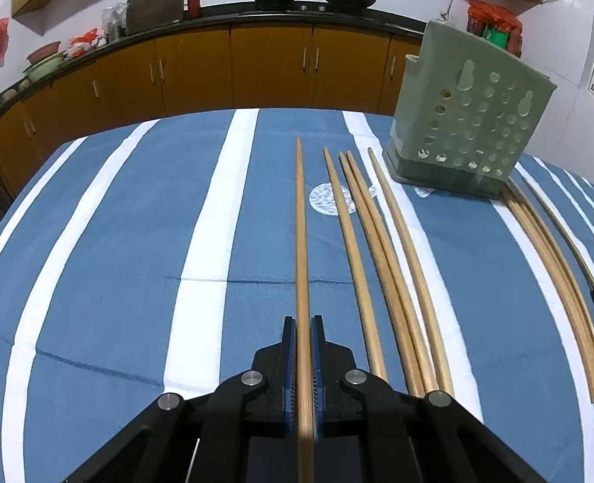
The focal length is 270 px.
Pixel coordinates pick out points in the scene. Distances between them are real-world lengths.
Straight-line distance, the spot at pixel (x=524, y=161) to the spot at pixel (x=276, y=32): 1156 mm.
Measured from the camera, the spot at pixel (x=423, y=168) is 211 mm away.
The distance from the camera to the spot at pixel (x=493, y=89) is 142 mm.
